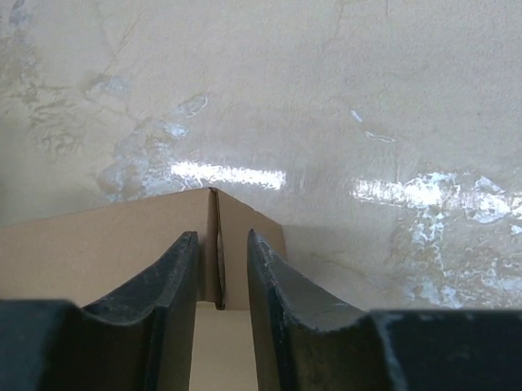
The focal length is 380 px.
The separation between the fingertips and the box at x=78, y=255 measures 8 cm.
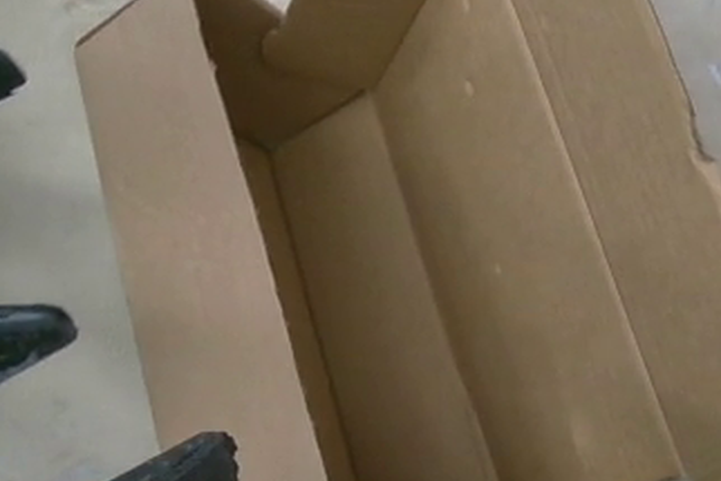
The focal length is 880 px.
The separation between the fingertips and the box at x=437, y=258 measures 16 cm.
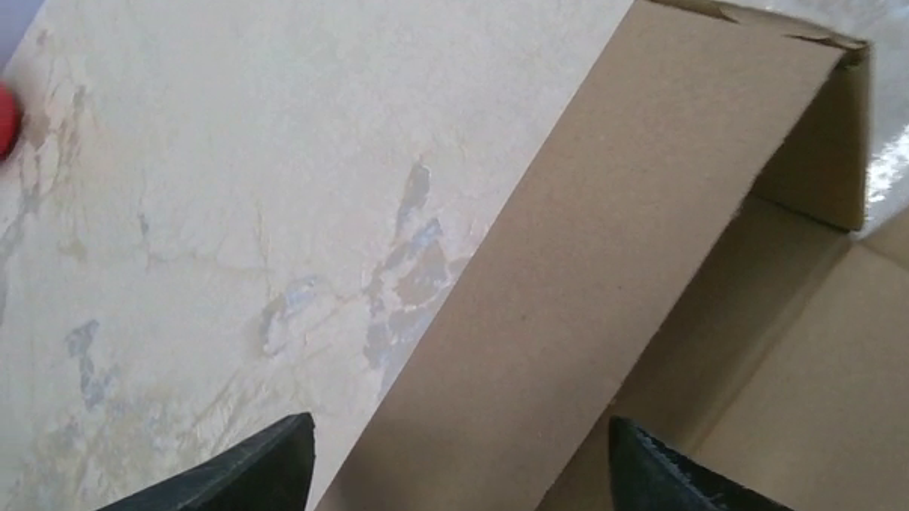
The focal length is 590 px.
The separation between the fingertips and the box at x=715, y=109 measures 9 cm.
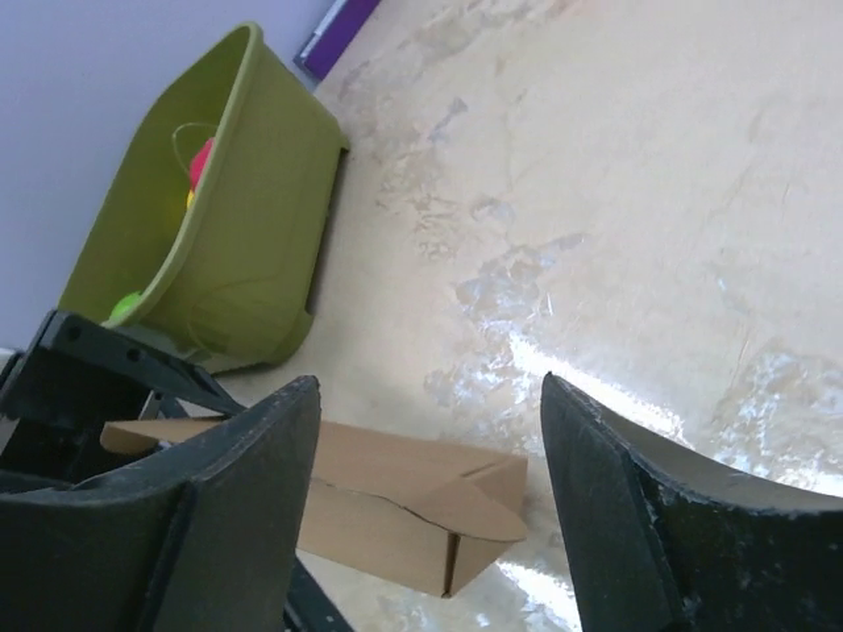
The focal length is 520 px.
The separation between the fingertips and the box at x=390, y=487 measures 8 cm.
